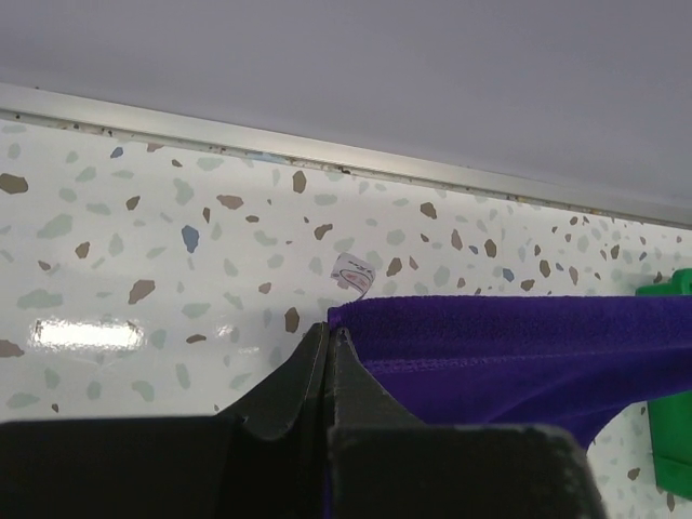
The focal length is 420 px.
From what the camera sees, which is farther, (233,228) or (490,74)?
(233,228)

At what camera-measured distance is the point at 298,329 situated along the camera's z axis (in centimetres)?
34.7

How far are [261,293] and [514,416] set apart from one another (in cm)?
21.3

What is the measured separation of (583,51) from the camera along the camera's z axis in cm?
26.8

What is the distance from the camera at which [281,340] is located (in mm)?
341

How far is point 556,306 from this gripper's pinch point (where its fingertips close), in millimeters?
94

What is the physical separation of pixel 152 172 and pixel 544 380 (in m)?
0.306

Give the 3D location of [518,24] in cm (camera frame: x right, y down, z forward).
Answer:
(9.8, -14.1, 24.7)

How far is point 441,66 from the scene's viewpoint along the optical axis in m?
0.287

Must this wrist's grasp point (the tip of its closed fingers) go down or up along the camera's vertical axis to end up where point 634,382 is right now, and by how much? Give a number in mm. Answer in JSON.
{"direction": "down", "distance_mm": 38}

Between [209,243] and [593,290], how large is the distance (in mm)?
406

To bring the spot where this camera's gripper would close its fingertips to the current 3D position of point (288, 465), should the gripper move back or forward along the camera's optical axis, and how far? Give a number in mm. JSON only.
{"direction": "back", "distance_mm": 101}

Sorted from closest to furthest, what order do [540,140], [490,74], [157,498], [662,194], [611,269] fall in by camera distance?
[157,498] → [490,74] → [540,140] → [611,269] → [662,194]

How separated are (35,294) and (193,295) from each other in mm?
103

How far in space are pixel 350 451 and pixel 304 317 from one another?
323mm

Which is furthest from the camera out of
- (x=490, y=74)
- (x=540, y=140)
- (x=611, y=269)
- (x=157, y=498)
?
(x=611, y=269)

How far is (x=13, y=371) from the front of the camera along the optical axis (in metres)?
0.277

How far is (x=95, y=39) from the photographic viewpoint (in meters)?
0.268

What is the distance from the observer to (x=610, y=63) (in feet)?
0.917

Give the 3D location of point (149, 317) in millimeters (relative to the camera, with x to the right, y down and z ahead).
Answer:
(-151, 40, 311)

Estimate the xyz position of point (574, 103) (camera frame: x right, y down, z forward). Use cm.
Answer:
(17.4, -12.5, 32.7)

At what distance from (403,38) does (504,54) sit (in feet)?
0.224

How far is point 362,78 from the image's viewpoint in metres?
0.302

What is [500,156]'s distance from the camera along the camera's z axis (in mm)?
422

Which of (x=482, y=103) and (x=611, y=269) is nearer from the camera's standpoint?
(x=482, y=103)

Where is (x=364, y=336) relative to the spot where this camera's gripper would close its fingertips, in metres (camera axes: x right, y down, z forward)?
(0.012, 0.002, 0.002)

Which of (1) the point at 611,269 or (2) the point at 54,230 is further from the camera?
(1) the point at 611,269
